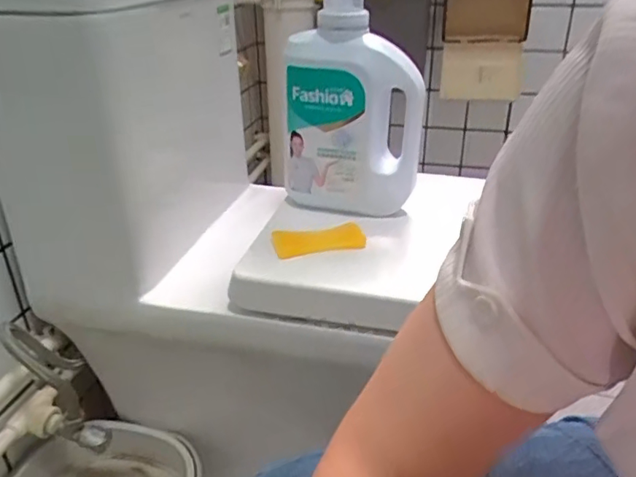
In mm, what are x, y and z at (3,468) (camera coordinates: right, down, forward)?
(-399, 292, 703)

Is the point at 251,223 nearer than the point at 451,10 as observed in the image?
Yes

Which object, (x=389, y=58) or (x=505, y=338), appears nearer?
(x=505, y=338)

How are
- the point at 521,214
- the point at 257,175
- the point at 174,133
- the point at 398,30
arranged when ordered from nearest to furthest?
the point at 521,214 → the point at 174,133 → the point at 398,30 → the point at 257,175

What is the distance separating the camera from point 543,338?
22.7cm

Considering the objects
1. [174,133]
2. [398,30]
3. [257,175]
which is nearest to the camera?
[174,133]

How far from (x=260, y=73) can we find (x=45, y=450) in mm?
1065

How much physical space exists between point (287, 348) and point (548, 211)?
45.3cm

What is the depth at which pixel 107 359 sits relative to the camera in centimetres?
71.9

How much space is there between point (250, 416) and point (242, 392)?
4.5 centimetres

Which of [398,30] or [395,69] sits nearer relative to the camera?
[395,69]

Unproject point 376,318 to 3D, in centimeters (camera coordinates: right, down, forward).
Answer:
(6.0, 8.2, 56.8)

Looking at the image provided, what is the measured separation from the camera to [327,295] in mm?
584

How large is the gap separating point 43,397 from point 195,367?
0.205 metres

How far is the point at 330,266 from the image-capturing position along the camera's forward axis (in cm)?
62.7

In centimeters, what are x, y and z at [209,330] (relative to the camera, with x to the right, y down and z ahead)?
(-12.6, 10.7, 64.3)

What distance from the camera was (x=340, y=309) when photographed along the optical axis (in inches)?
22.84

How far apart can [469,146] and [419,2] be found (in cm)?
36.0

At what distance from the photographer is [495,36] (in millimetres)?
1234

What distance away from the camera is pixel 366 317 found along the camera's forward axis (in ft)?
1.877

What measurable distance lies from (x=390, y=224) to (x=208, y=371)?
0.296m

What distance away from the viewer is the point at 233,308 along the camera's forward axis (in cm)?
60.9

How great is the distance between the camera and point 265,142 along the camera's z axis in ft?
5.042
